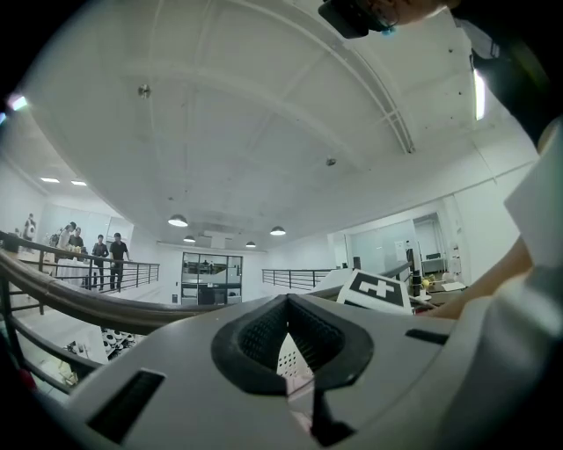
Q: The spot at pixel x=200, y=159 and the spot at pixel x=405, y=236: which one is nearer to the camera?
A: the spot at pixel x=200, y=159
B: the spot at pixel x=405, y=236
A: A
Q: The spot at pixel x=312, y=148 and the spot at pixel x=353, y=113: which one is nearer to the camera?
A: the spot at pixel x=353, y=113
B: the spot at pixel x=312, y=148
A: A
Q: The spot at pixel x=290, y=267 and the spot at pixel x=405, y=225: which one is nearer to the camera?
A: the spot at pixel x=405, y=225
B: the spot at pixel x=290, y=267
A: A
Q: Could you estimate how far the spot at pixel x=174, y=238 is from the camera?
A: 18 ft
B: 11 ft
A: A
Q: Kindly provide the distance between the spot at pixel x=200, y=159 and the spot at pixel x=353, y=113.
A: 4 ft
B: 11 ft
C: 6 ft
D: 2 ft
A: B
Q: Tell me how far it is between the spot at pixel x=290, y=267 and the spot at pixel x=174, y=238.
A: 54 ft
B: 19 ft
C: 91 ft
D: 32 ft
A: B
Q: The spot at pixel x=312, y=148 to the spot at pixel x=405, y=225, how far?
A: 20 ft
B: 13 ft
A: B
